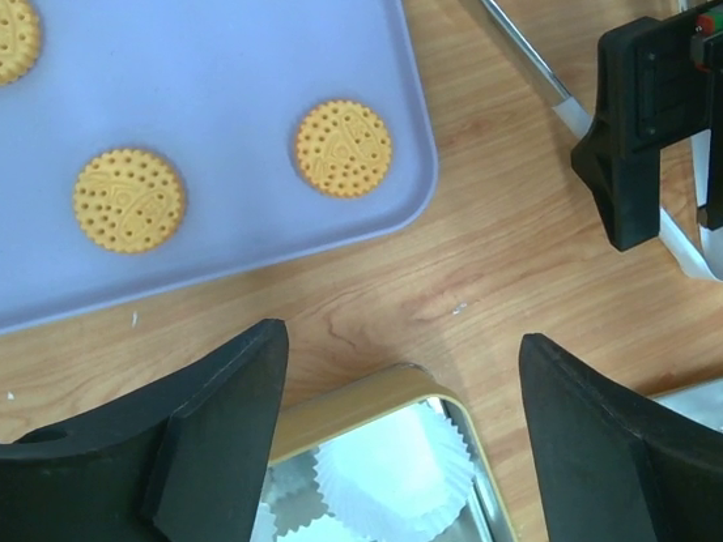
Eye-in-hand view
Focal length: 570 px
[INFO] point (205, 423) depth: 9.4 cm
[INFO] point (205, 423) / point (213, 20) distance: 23.6 cm
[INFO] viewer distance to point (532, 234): 31.3 cm
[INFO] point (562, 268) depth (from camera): 31.7 cm
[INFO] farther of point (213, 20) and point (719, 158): point (213, 20)
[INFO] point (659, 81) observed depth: 20.2 cm
